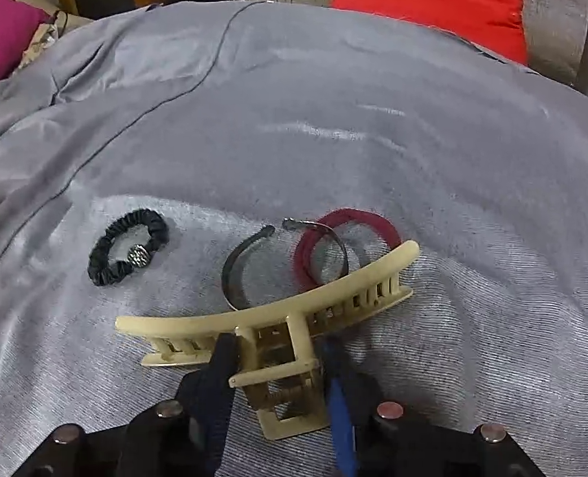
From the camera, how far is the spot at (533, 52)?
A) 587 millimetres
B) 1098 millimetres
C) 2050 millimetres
A) 587 millimetres
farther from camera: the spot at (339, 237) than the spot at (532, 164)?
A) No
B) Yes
A) No
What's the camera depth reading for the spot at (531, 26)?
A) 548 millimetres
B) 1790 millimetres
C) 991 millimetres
A) 548 millimetres
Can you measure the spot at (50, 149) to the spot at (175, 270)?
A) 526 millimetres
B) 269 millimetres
B) 269 millimetres
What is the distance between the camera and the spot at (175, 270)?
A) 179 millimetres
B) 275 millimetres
A) 179 millimetres
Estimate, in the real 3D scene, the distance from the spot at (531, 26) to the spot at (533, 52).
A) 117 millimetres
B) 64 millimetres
B) 64 millimetres
